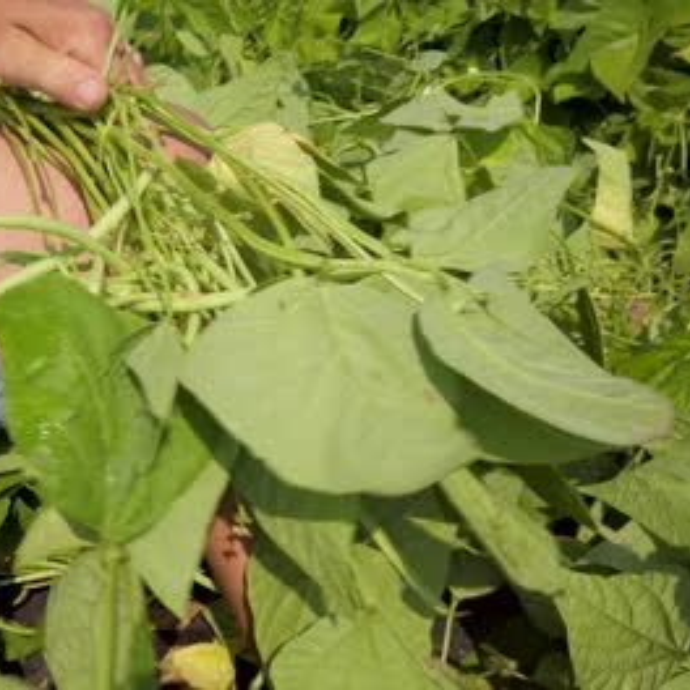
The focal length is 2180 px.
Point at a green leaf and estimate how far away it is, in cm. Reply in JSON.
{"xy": [328, 390], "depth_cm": 117.6}
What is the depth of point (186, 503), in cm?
122.4
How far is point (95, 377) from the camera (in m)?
1.22
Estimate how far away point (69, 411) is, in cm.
119.4
